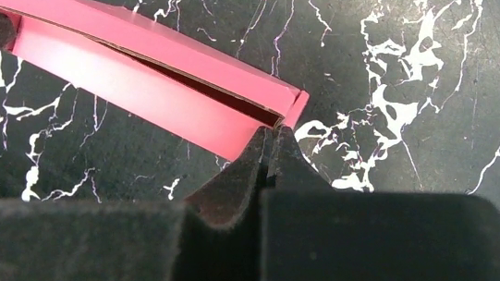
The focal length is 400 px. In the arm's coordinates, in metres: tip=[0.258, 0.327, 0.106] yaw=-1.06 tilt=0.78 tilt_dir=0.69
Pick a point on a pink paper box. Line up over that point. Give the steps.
Pink paper box: pixel (174, 81)
Going straight down, the gripper lands at: (305, 100)
Error right in the image: about -0.042 m
Error up in the image: about 0.019 m
Image right, in the arm's axes = (cos(yaw), sin(yaw)) = (cos(-1.06), sin(-1.06)) = (0.489, -0.872)
Image up, in the arm's axes = (-sin(yaw), cos(yaw)) = (0.872, 0.489)
Move = error right * image right + error up * image up = -0.042 * (0.489, -0.872) + 0.019 * (0.872, 0.489) = (-0.004, 0.046) m
Goal = tip + move = (0.258, 0.327) + (-0.004, 0.046) = (0.254, 0.373) m
Distance to move = sqrt((-0.004)^2 + 0.046^2) = 0.046 m
Lined up already (within 0.02 m)? 0.046 >= 0.02, so no
